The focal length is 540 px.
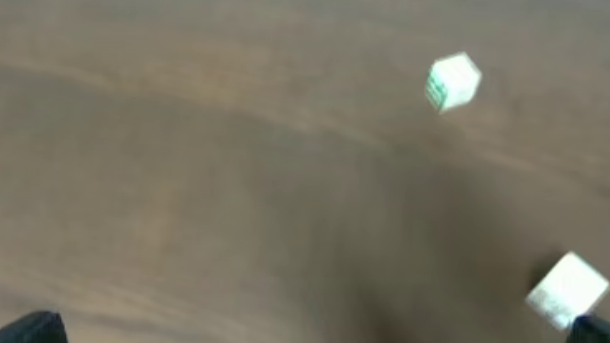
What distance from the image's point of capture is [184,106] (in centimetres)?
46.3

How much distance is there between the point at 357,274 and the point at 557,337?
0.137 meters

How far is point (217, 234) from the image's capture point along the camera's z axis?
39.8cm

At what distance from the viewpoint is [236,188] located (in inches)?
16.49

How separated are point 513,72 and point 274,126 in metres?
0.219

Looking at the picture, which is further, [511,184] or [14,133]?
[14,133]

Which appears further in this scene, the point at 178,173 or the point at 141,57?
the point at 141,57

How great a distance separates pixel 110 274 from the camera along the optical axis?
0.383 m

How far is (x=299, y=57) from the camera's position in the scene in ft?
1.614

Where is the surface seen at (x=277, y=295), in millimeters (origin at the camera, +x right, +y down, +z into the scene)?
(-19, 85, 372)

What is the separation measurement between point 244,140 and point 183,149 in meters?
0.050

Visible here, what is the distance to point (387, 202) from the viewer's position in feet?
1.341

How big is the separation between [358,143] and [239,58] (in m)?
0.142

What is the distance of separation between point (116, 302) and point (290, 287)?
11.9 cm

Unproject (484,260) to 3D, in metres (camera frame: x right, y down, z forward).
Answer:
(0.128, 0.063, 0.382)

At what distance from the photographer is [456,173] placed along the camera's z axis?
1.384 ft

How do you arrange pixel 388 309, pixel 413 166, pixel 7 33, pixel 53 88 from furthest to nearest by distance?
pixel 7 33 > pixel 53 88 > pixel 413 166 > pixel 388 309

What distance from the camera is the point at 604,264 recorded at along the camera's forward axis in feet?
1.242

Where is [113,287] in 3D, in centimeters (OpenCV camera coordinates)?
(-13.3, 8.0, 37.8)

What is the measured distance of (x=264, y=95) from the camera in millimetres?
468

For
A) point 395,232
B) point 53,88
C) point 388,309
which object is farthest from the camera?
point 53,88

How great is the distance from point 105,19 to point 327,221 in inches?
12.19

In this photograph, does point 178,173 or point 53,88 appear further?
point 53,88
